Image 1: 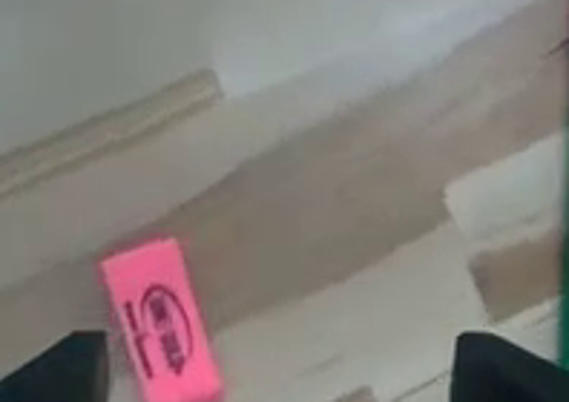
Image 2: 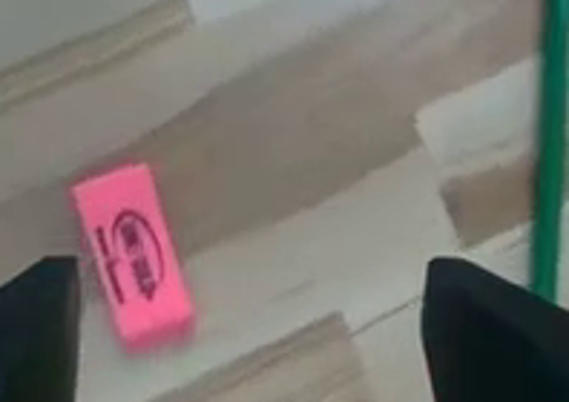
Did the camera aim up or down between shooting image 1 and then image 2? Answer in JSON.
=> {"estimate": "down"}
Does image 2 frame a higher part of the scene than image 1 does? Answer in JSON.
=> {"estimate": "no"}
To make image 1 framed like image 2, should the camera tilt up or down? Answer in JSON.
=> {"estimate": "down"}
